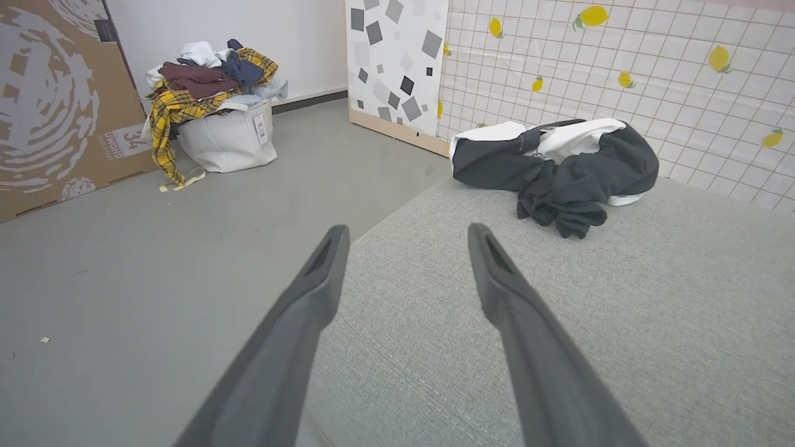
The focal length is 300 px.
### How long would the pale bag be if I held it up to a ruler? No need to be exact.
approximately 0.32 m

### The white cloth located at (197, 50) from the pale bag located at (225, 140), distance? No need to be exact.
approximately 0.29 m

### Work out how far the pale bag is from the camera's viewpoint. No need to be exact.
approximately 1.07 m

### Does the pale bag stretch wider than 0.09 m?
yes

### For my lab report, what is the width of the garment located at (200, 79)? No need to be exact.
approximately 0.10 m

